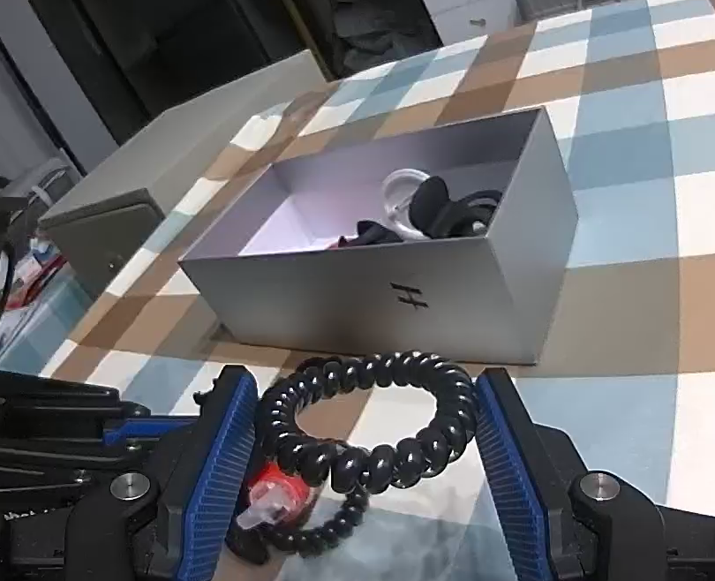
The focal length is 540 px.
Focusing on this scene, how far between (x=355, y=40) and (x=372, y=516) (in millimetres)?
2033

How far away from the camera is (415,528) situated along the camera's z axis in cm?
17.6

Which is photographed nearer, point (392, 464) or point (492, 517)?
point (392, 464)

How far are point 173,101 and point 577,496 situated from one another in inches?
106.52

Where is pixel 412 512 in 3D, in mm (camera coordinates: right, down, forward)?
(19, 79, 181)

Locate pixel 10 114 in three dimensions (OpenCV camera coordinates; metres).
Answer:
(-2.162, -1.031, 2.740)

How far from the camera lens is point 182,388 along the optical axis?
12.12 inches

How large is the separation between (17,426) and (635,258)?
26.6 centimetres

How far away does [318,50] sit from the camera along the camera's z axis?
6.733 feet

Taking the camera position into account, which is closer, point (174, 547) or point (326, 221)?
point (174, 547)

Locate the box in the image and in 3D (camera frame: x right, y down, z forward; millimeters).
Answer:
[395, 295], at (15, 2, 212)

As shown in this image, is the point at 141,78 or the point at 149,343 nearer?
the point at 149,343

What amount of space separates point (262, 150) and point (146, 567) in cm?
57.6

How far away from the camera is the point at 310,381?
0.130m

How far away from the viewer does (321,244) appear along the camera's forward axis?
357mm

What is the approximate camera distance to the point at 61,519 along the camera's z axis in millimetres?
74

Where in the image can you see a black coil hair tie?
[370,421]

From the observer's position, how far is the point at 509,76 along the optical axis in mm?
438

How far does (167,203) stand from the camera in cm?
57.0
